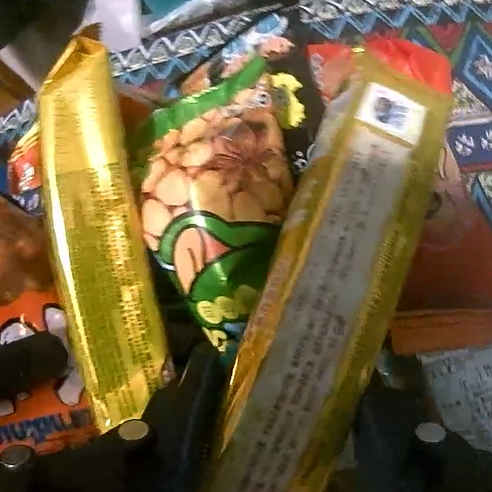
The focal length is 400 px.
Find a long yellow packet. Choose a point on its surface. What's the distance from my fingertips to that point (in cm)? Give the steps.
Where the fingertips would meet: pixel (285, 366), depth ≈ 12.9 cm
Long yellow packet: pixel (314, 335), depth ≈ 9.4 cm
Ahead = object depth − fingertip depth = 9.4 − 12.9 = -3.5 cm
Right of the fingertips ≈ 0.7 cm
Down from the fingertips ≈ -1.8 cm
Total distance = √(ahead² + right² + down²) = √((-3.5)² + 0.7² + (-1.8)²) = 4.0 cm
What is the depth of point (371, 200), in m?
0.10
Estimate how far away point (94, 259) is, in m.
0.13
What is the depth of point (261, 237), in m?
0.13
